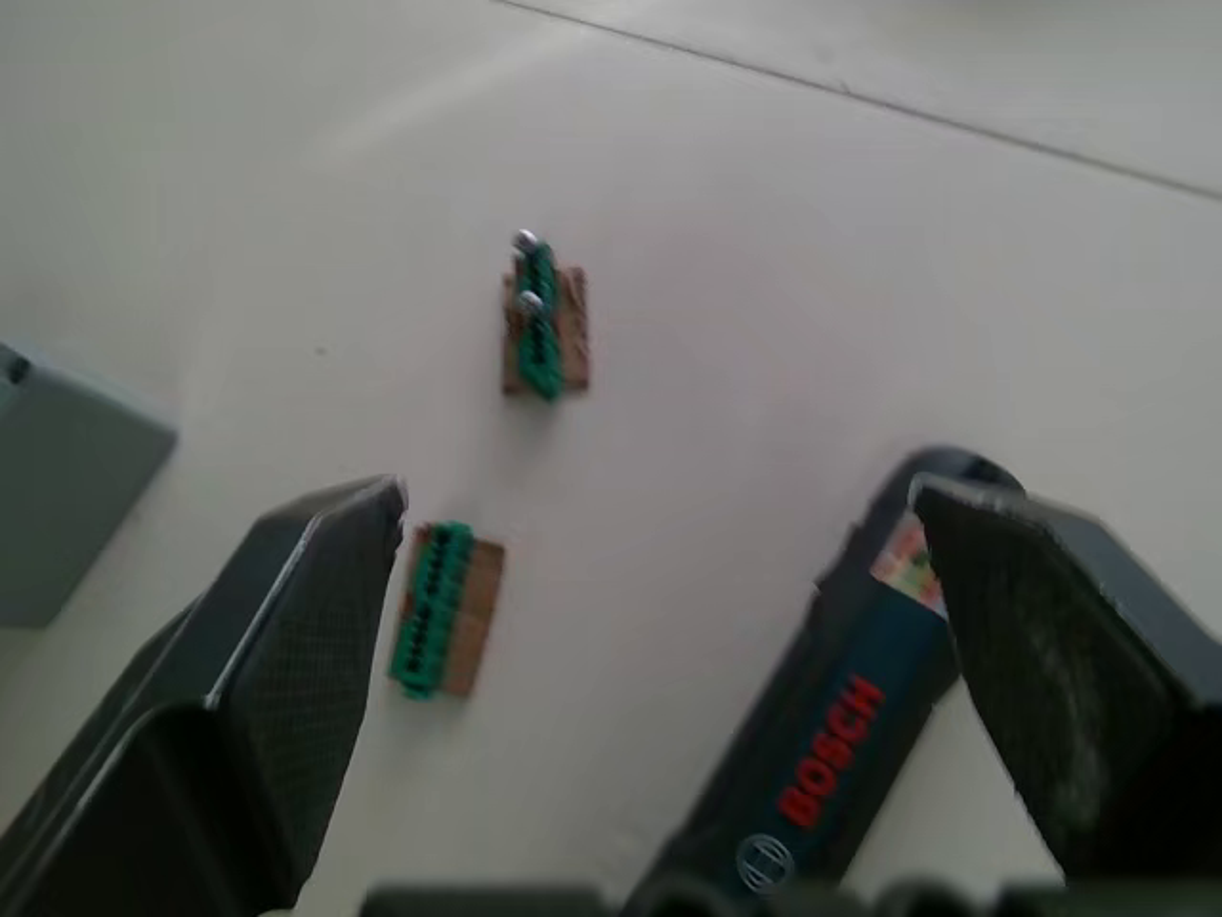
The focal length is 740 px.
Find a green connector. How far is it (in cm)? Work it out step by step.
Location: (417, 663)
Endpoints: (410, 697), (454, 522)
Apparent size = sqrt((454 - 410)^2 + (697 - 522)^2) = 180 px
Real size: about 4.9 cm
Distance from the camera = focal length * real size / apparent size = 740 * 4.9 / 180 = 20.1 cm
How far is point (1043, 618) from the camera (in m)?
0.073
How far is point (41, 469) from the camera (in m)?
0.216
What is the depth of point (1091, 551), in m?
0.071
